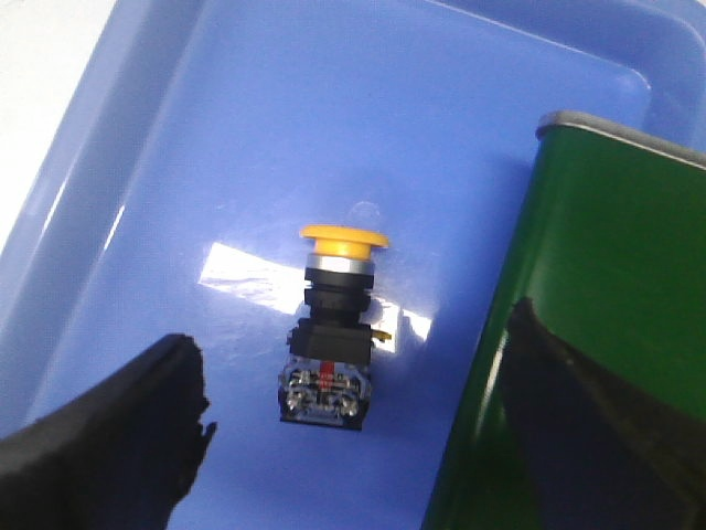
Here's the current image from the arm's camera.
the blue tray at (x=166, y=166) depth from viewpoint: 252 millimetres.
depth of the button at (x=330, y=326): 215 millimetres.
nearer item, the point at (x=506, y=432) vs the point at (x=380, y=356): The point at (x=506, y=432).
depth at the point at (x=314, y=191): 252 millimetres.
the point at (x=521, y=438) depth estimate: 110 millimetres.
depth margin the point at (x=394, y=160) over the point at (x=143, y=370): 161 millimetres.
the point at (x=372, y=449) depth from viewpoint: 235 millimetres.
